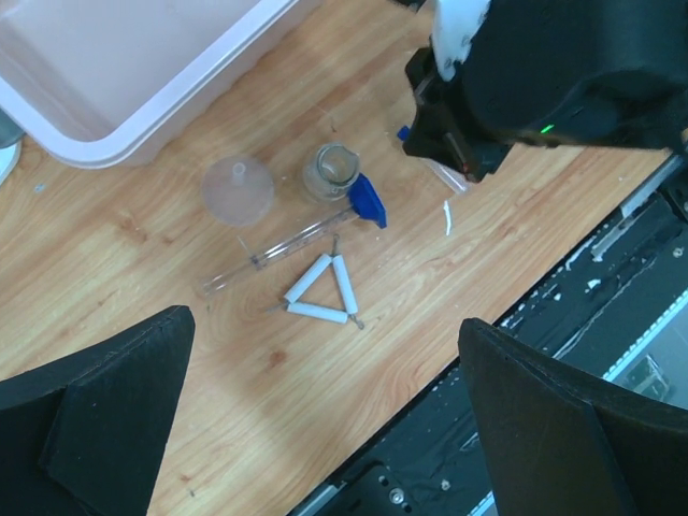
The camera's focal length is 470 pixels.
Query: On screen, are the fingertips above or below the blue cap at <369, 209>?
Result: The fingertips appear below the blue cap at <369, 209> in the image.
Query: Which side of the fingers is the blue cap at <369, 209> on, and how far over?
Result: 3.4 centimeters right, approximately.
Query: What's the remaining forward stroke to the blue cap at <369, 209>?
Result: 20.6 centimeters.
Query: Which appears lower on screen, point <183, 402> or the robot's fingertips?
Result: Point <183, 402> is lower in the camera image.
